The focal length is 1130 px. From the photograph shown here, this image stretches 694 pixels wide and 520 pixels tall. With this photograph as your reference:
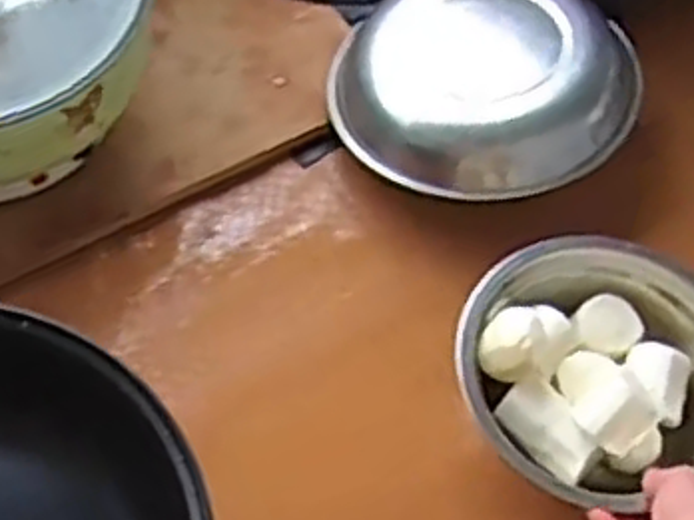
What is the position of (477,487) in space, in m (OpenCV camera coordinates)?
(0.077, 0.135, 0.673)

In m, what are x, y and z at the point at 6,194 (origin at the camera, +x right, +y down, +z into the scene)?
(-0.220, -0.043, 0.721)

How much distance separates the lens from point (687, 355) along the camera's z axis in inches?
27.23

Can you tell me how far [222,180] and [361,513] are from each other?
0.789 feet

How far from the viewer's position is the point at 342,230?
29.72 inches

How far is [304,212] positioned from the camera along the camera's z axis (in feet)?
2.498

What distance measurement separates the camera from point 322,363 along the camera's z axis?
0.698 meters

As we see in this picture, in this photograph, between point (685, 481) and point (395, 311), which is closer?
point (685, 481)

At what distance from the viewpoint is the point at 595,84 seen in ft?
2.457

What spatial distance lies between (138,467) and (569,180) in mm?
364

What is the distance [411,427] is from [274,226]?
166 mm

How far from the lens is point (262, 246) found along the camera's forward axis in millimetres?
744

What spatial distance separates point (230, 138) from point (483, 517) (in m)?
0.302

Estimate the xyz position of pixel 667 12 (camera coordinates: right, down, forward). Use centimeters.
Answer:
(22.2, -17.1, 81.6)

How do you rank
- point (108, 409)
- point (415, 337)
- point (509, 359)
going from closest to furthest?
point (108, 409) → point (509, 359) → point (415, 337)

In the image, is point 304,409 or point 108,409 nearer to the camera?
point 108,409

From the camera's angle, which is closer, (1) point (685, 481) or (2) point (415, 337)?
(1) point (685, 481)

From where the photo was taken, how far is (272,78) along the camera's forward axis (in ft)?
2.662

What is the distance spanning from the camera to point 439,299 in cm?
74.6

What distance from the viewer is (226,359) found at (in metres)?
0.698

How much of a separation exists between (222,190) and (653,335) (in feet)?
0.956

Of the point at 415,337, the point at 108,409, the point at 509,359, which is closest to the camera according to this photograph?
the point at 108,409

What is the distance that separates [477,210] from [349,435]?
0.602 ft
